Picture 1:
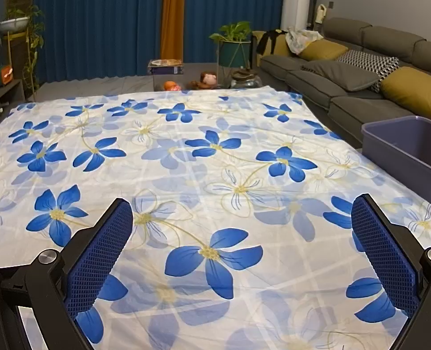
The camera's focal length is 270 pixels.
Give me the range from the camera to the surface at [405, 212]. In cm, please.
32.8 cm, roughly.

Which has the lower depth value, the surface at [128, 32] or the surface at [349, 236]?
I'd say the surface at [349, 236].

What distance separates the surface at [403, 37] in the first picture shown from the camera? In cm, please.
That's 164.6 cm.

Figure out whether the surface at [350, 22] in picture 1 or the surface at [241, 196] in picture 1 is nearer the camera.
The surface at [241, 196] in picture 1 is the nearer one.

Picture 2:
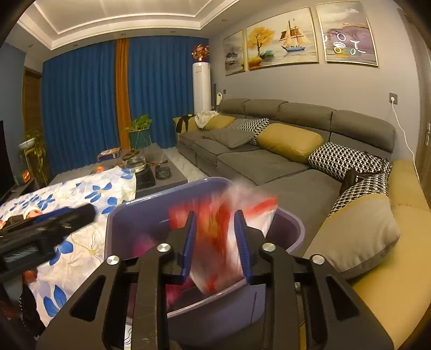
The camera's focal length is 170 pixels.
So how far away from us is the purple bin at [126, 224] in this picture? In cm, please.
Depth: 26.9 cm.

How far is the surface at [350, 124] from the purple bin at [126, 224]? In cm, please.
Looks like 158.4 cm.

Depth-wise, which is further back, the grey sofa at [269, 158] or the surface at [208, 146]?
The surface at [208, 146] lies farther out.

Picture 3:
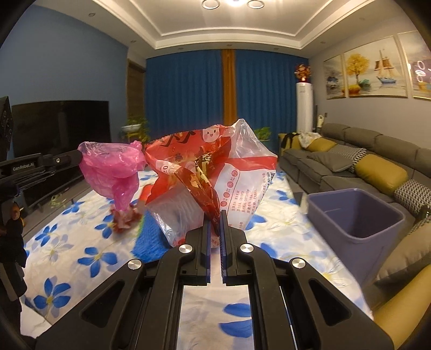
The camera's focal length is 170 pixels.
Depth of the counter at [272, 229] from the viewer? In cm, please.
Looks like 35.6 cm.

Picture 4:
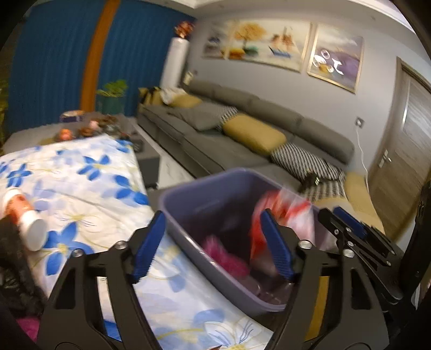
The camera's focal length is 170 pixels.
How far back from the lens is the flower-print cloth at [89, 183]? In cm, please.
Its depth is about 26.0 cm.

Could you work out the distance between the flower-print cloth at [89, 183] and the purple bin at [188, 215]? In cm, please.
Around 21.5 cm, point to point.

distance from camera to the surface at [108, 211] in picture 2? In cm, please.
The depth is 32.4 cm.

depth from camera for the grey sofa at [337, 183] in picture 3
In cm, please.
I'd say 121.4 cm.

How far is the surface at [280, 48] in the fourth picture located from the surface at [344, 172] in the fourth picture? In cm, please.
roughly 165.3 cm

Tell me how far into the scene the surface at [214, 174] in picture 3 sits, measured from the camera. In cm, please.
Depth: 13.7 cm.

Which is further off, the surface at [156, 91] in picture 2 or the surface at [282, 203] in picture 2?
The surface at [156, 91] in picture 2 is farther.

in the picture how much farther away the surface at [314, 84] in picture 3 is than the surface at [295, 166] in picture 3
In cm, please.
Something like 60.7 cm.

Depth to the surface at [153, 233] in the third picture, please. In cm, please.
I'd say 29.5 cm.

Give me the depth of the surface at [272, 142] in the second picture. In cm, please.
About 149.9 cm from the camera.

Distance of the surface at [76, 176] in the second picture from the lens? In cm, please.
Somewhere near 214.4 cm.

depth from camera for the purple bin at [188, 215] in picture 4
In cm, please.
It's roughly 28.9 cm from the lens.

